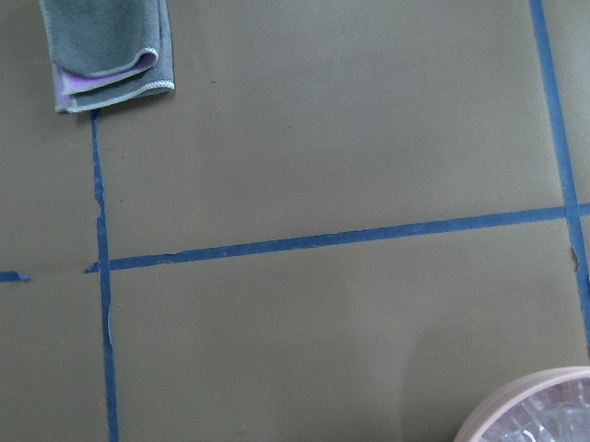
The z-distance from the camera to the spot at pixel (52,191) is 40 cm.
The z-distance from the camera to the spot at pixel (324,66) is 38 cm.
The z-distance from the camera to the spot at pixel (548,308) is 34 cm.
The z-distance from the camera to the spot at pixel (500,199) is 35 cm.
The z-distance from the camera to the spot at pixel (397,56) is 37 cm.
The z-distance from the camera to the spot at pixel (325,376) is 36 cm.
